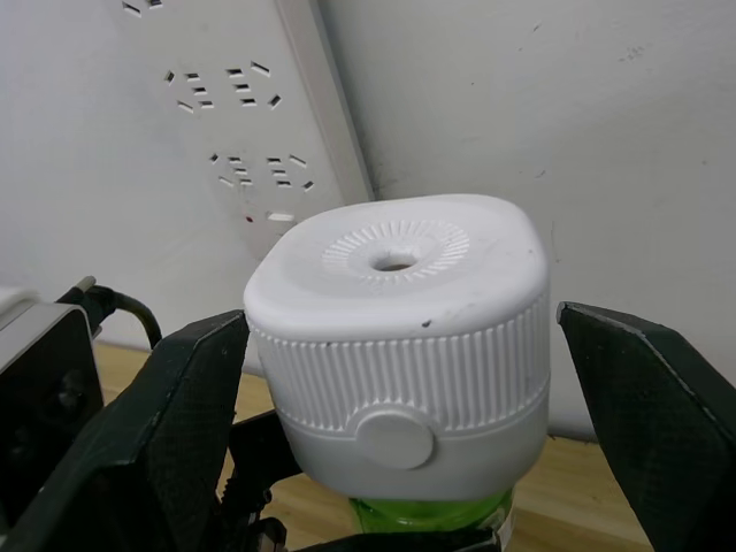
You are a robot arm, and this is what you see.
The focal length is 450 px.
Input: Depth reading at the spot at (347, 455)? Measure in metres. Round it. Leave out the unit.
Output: 0.08
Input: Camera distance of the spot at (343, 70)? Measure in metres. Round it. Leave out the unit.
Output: 0.19
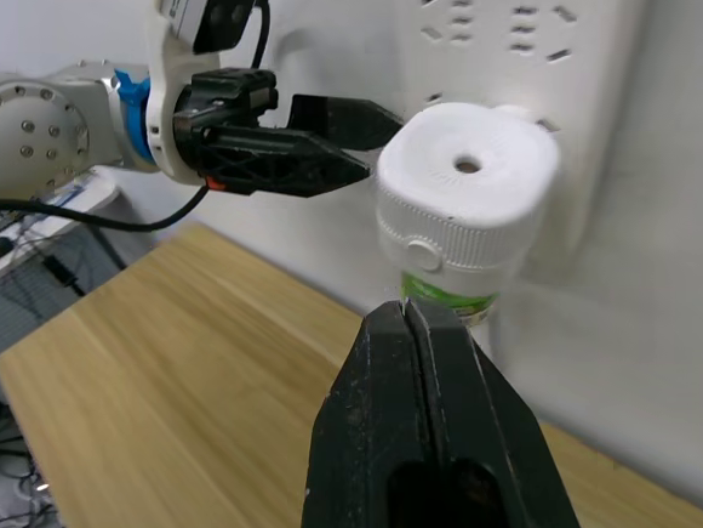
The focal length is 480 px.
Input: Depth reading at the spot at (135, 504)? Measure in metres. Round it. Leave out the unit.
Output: 0.38
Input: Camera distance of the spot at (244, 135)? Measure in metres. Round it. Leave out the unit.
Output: 0.22
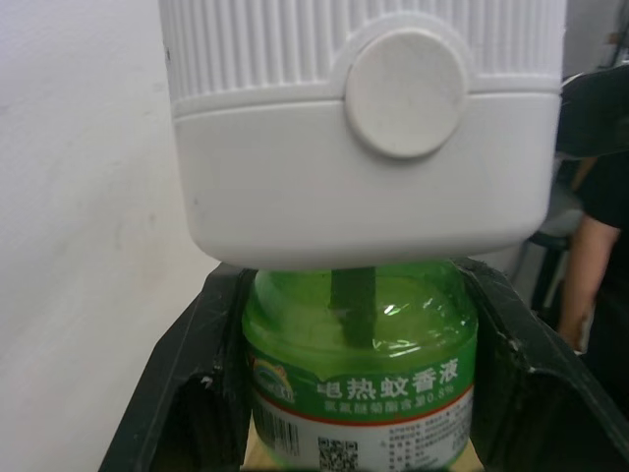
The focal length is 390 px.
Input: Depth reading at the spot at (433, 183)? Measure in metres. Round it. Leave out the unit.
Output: 0.05
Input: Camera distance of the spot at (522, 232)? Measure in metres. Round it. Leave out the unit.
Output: 0.05
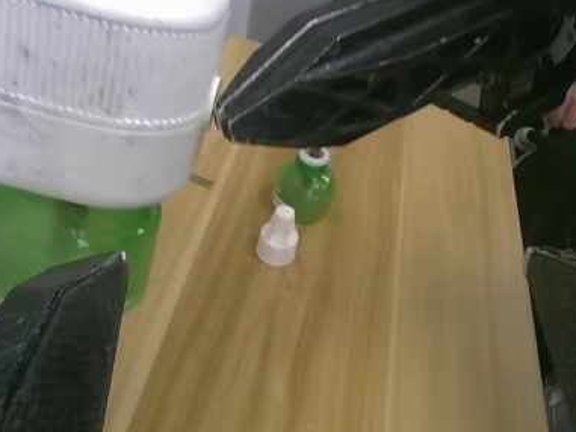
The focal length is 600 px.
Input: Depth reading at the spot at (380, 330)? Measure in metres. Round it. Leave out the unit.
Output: 0.39
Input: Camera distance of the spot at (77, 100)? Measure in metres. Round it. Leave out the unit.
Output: 0.10
